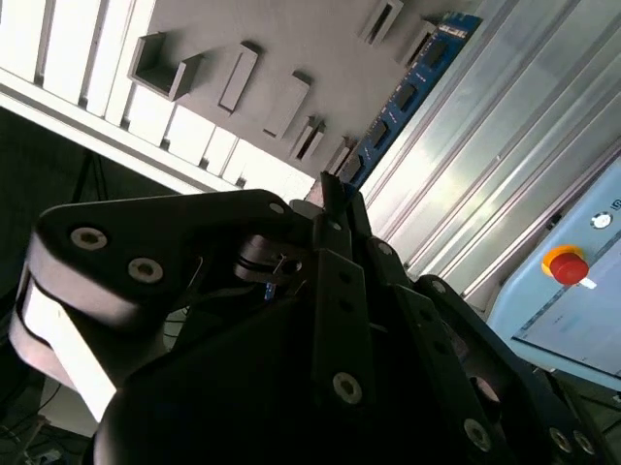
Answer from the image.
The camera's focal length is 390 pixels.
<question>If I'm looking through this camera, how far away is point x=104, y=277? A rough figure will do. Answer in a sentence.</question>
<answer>Point x=104, y=277 lies at roughly 0.07 m from the camera.</answer>
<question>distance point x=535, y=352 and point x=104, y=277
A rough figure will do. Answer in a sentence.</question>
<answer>The 3D distance between point x=535, y=352 and point x=104, y=277 comes to 0.48 m.</answer>
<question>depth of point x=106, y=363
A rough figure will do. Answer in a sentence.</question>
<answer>From the viewpoint of this photo, point x=106, y=363 is 0.06 m away.</answer>
